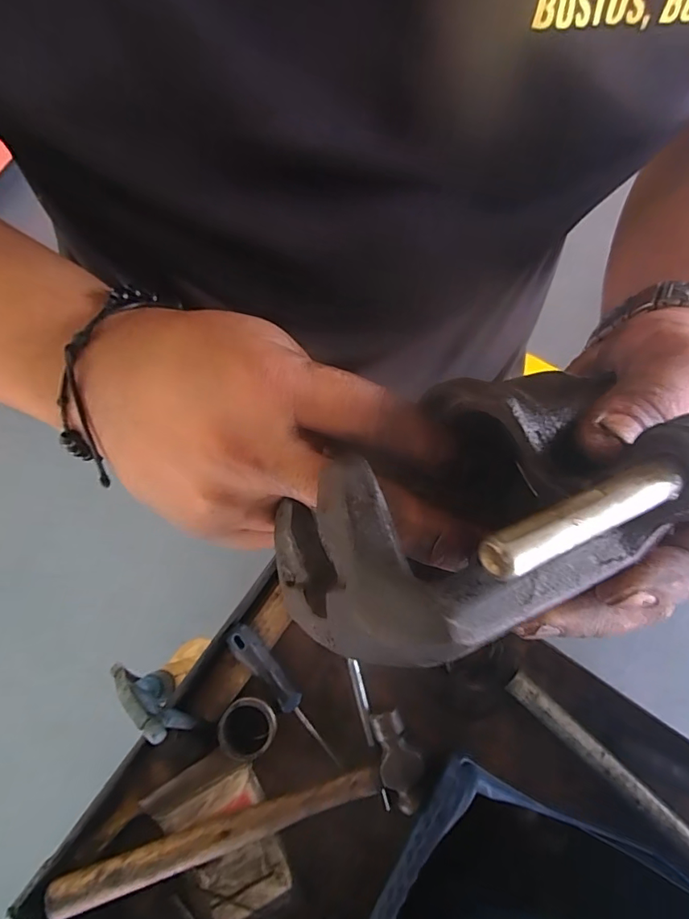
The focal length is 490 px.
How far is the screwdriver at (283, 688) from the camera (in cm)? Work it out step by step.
Edge pixels: (234, 628), (339, 768)
Physical size parallel to the image plane: about 16.8 cm
Size in the image = sqrt((339 - 234)^2 + (768 - 628)^2) = 175 px
Depth = focal length * physical size / size in the image = 490 * 16.8 / 175 = 47.0 cm
